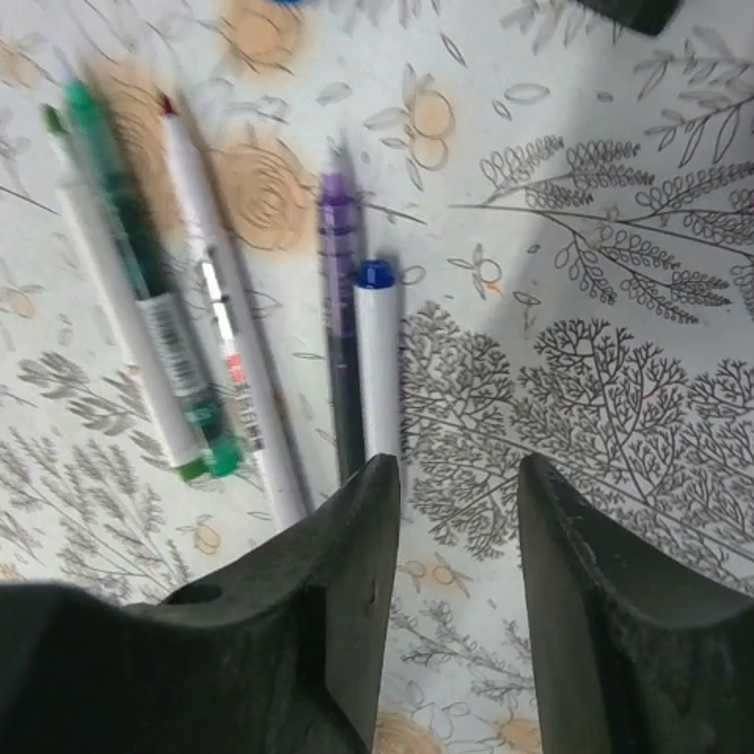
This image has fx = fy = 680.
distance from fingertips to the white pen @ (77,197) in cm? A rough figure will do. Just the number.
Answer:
13
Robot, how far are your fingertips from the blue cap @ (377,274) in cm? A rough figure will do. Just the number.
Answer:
5
